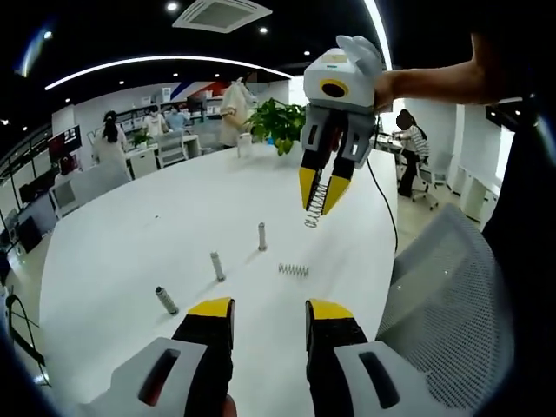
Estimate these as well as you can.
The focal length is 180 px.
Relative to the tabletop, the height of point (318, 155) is 19.8 centimetres.
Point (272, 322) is 0.0 centimetres above the tabletop.
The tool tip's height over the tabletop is 13.1 centimetres.
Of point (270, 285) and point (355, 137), point (270, 285) is lower.
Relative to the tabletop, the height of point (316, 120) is 23.8 centimetres.
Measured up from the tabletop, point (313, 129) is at 22.7 centimetres.
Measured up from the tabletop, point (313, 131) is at 22.5 centimetres.
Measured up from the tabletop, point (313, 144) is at 21.0 centimetres.
